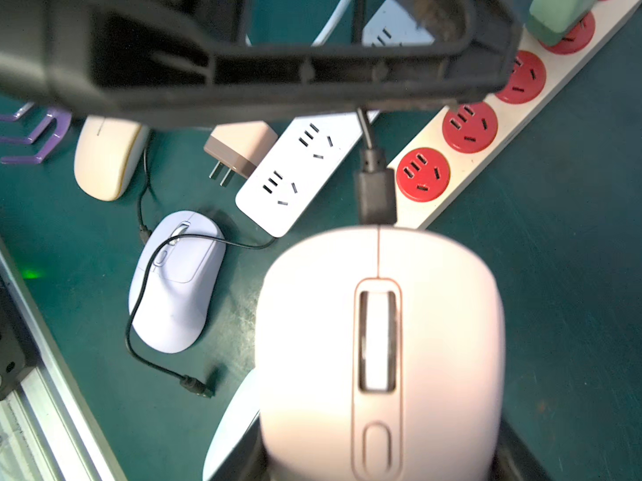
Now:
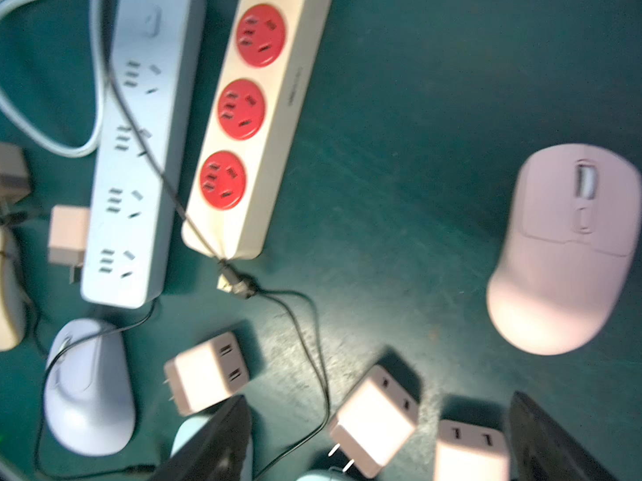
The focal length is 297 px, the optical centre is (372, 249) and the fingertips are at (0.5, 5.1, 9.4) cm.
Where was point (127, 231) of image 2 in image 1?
[304, 166]
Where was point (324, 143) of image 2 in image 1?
[512, 191]
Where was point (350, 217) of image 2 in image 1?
[506, 263]
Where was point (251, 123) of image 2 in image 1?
[476, 143]
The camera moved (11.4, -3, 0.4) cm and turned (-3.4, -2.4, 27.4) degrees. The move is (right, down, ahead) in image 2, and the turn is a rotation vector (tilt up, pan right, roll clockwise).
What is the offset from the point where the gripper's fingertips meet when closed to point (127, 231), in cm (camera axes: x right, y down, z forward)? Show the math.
Same point in image 1: (304, 166)
Lens distortion: small
Corrected for the turn = (304, 166) rotated by (3.4, 2.4, -27.4) degrees = (281, 187)
Shift in x = 281 − 127 = 154 px
Pixels from centre = 281 − 372 = -91 px
Depth = (focal length × move right − pixels from centre × move ahead) ÷ shift = (297 × 11.4 − (-91) × 0.4) ÷ 154 = (3385.8 − (-36.4)) ÷ 154 = 3422.2 ÷ 154 = 22.2 cm
Right of the camera ≈ -18.4 cm
Down from the camera ≈ -1.2 cm
From the fingertips = (right, down, depth) − fingertips = (-18.4, -1.2, 22.2) − (0.5, 5.1, 9.4) = (-18.9, -6.3, 12.8) cm
Between the fingers? no
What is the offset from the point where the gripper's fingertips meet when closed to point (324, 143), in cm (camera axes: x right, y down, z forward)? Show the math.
Same point in image 1: (512, 191)
Lens distortion: small
Corrected for the turn = (512, 191) rotated by (3.4, 2.4, -27.4) degrees = (481, 108)
Shift in x = 481 − 324 = 157 px
Pixels from centre = 481 − 372 = 109 px
Depth = (focal length × move right − pixels from centre × move ahead) ÷ shift = (297 × 11.4 − 109 × 0.4) ÷ 157 = (3385.8 − 43.6) ÷ 157 = 3342.2 ÷ 157 = 21.3 cm
Right of the camera ≈ -3.4 cm
Down from the camera ≈ -7.0 cm
From the fingertips = (right, down, depth) − fingertips = (-3.4, -7.0, 21.3) − (0.5, 5.1, 9.4) = (-3.9, -12.1, 11.9) cm
Between the fingers? no
